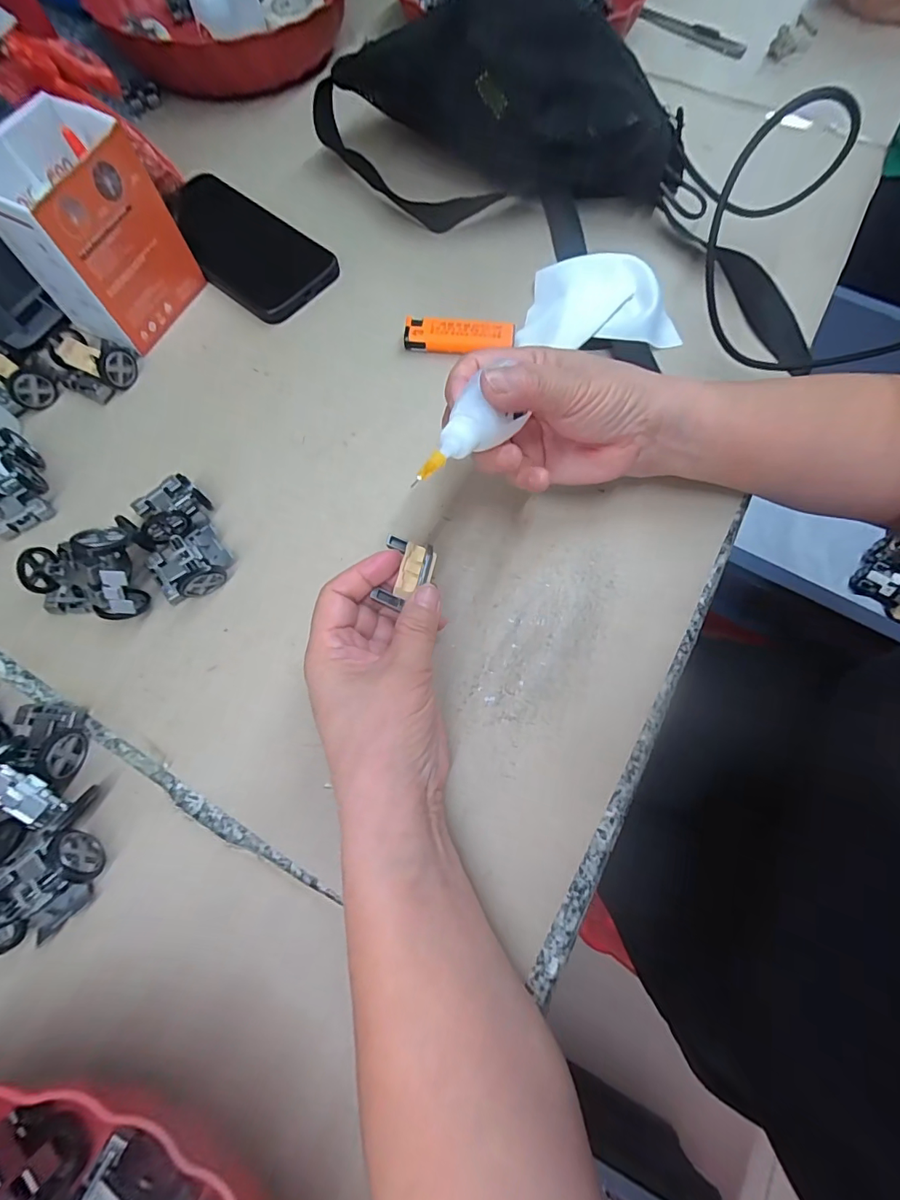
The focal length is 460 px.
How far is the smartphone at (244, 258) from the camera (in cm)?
37.0
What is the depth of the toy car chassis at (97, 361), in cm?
32.8
